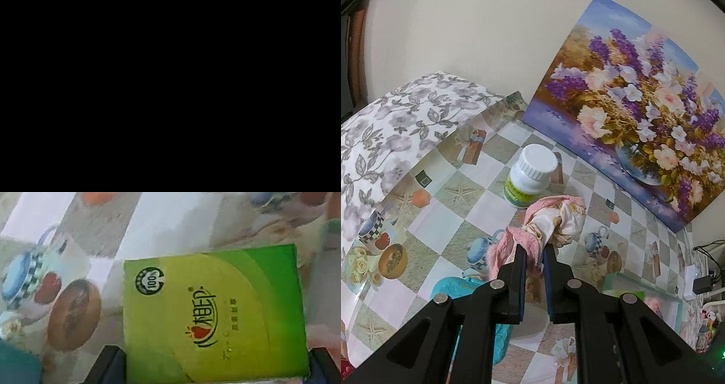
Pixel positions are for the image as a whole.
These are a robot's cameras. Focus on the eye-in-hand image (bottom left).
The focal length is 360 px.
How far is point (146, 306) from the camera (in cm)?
12.2
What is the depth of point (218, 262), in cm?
12.4
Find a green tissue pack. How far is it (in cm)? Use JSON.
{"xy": [213, 314], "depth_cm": 11.7}
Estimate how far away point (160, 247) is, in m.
0.245
